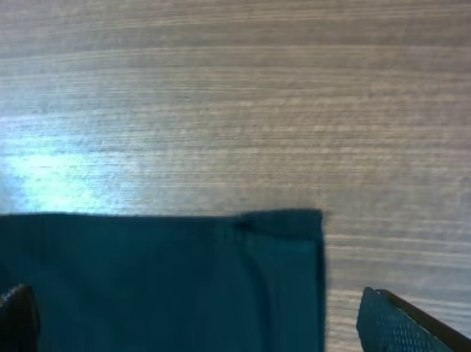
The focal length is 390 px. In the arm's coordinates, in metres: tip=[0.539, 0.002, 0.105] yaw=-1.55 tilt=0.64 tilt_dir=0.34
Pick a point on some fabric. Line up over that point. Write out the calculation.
Fabric: pixel (180, 298)
Going straight down, the gripper lands at: (256, 267)
Gap right in the image ≈ -0.041 m
Gap up in the image ≈ -0.017 m
Image right, in the arm's axes = (cos(yaw), sin(yaw)) = (cos(-1.55), sin(-1.55)) = (0.021, -1.000)
Image up, in the arm's axes = (-sin(yaw), cos(yaw)) = (1.000, 0.021)
Move = gap right × image right + gap up × image up = -0.041 × (0.021, -1.000) + (-0.017) × (1.000, 0.021) = (-0.018, 0.041) m
Target = tip + move = (0.539, 0.002) + (-0.018, 0.041) = (0.521, 0.043) m
Distance to move = √((-0.018)² + 0.041²) = 0.045 m
Lined up before the move (within 0.02 m)? 0.045 ≥ 0.02, so no
